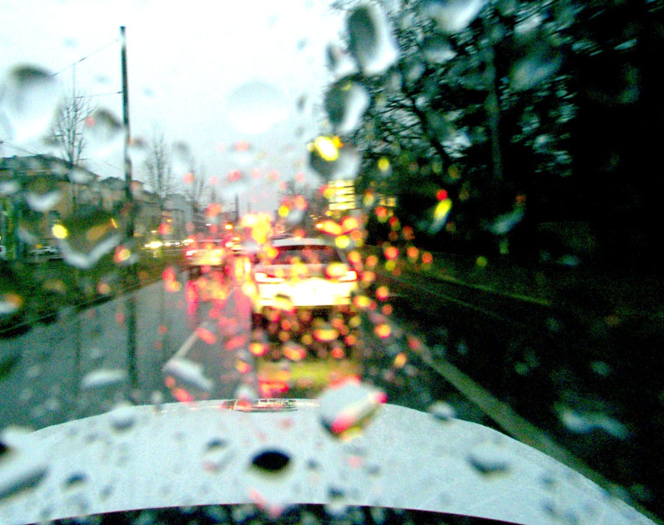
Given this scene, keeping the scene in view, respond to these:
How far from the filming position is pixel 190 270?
730 inches

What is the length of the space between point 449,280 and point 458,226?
13.4ft

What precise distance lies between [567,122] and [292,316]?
554 cm

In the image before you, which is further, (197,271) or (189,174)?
(189,174)

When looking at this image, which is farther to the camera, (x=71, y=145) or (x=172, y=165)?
(x=172, y=165)

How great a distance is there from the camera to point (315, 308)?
7.27 metres

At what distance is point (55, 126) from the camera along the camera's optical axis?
11802 millimetres

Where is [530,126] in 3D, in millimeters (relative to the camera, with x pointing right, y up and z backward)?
(4615, 3272, -11790)

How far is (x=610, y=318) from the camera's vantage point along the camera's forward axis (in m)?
7.30

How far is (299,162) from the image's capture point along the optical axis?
113 feet

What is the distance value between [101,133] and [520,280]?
37.3 ft

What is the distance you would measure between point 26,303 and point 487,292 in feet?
34.8

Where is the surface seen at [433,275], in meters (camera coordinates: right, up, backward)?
(2.86, -0.34, -14.51)

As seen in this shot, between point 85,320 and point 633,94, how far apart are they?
948cm

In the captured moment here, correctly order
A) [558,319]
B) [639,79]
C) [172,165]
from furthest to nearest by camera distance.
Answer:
[172,165]
[558,319]
[639,79]

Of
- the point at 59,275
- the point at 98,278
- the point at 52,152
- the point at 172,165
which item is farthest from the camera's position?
the point at 172,165

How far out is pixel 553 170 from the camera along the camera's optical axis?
11.4 metres

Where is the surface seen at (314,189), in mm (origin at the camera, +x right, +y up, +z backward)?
(-1929, 6644, -42172)

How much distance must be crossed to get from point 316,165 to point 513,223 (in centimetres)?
2296

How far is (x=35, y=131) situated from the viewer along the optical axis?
11.5 meters

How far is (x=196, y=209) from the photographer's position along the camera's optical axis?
32.1 metres

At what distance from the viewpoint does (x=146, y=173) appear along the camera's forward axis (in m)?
21.4

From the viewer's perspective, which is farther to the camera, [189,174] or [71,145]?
[189,174]
